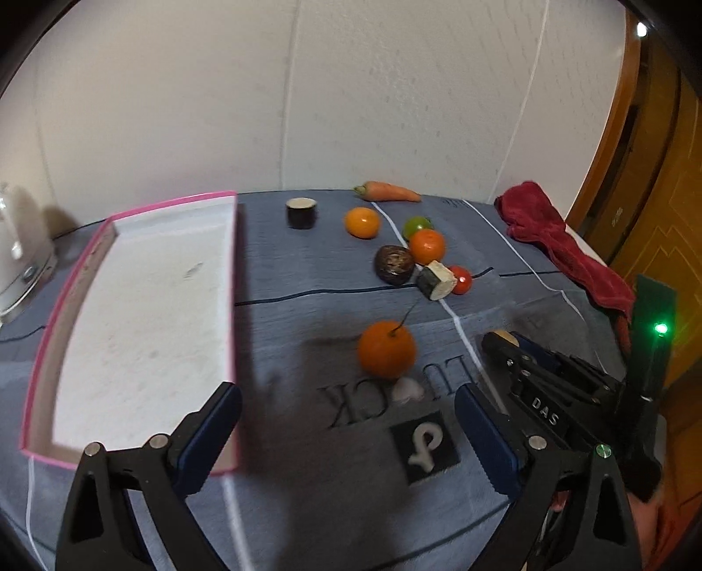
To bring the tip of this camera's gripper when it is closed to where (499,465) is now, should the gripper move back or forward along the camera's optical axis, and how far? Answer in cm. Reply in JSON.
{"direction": "back", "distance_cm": 6.7}

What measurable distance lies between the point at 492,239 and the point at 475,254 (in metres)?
0.09

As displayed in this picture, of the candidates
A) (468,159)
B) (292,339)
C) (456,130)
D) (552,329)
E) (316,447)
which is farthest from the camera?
(468,159)

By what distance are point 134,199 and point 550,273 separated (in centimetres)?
63.4

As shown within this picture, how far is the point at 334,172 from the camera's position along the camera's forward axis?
35.5cm

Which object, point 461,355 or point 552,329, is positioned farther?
point 552,329

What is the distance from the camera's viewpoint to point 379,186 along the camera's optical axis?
1.152 feet

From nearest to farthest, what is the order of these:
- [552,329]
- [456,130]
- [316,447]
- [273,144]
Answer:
[316,447], [552,329], [273,144], [456,130]

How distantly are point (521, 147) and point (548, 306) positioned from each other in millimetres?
340

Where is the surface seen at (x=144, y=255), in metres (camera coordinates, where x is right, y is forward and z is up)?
(-0.227, 0.232, 0.057)

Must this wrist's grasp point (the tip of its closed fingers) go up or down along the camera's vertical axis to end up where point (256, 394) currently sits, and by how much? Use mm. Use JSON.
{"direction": "down", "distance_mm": 23}

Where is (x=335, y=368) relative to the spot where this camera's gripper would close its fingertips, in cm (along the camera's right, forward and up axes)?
(-0.9, 5.4, -0.8)

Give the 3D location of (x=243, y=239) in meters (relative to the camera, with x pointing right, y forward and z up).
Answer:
(-0.112, 0.266, 0.071)

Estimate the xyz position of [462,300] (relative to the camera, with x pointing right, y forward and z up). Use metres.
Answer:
(0.114, 0.252, 0.006)

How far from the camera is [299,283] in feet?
0.77

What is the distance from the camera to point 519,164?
0.41m

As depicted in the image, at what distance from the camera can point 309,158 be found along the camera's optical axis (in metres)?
0.33

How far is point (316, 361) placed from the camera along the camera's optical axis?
185 millimetres

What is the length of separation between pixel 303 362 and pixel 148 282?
176mm

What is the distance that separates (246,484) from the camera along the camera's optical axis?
0.400ft

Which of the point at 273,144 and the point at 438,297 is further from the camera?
the point at 273,144

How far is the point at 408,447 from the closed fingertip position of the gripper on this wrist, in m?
0.07

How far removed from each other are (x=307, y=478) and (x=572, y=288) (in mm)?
433

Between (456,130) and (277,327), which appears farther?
(456,130)

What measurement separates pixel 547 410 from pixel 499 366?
0.333 ft

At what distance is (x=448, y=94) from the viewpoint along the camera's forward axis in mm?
286

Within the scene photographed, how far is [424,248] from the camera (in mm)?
261
